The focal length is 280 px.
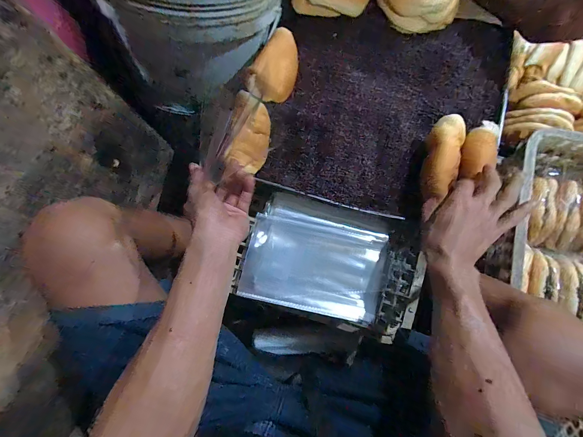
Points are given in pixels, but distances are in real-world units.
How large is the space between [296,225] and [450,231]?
24.6 centimetres

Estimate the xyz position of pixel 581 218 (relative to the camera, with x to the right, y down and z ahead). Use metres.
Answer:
(0.548, 0.000, 0.525)

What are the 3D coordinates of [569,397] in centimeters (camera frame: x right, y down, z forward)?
(27.1, 17.5, 27.1)

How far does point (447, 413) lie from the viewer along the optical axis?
24.8 centimetres

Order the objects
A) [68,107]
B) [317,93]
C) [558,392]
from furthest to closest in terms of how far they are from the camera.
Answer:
[317,93]
[68,107]
[558,392]

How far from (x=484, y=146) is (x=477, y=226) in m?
0.164

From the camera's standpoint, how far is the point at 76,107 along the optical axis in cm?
33.2

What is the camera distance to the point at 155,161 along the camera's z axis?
510mm

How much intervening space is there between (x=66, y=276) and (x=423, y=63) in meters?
0.605

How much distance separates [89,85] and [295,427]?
490 millimetres

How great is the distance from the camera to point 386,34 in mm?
496

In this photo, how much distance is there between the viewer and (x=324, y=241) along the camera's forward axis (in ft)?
1.646

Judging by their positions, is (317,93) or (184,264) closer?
(184,264)

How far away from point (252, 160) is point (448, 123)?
319 mm

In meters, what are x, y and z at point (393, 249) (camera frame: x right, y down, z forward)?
(0.183, 0.055, 0.496)

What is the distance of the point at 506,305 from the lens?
1.179ft

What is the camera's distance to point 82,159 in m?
0.368

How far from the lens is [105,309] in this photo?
1.005ft

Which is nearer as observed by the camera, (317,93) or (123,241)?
(123,241)

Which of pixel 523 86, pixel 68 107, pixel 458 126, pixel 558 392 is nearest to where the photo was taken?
pixel 558 392

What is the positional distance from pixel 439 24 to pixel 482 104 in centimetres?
16.2

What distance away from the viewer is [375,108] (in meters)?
0.481

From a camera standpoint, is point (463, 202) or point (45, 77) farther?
point (463, 202)
